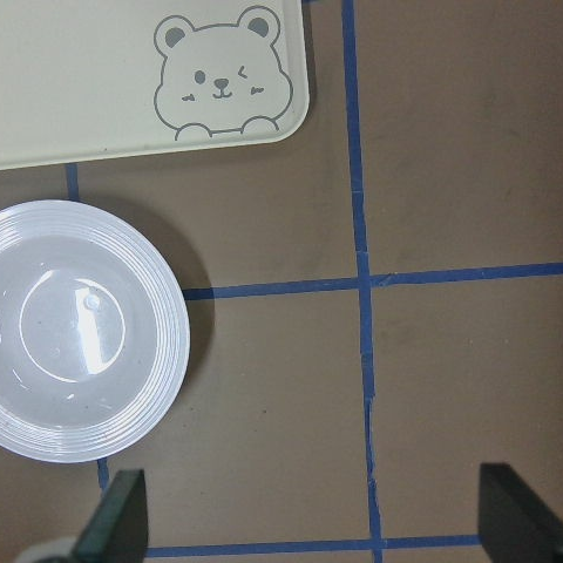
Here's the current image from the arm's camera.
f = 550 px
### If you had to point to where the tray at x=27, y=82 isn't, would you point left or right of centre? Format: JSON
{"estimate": "right"}

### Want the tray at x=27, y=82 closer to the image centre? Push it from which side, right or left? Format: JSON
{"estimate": "left"}

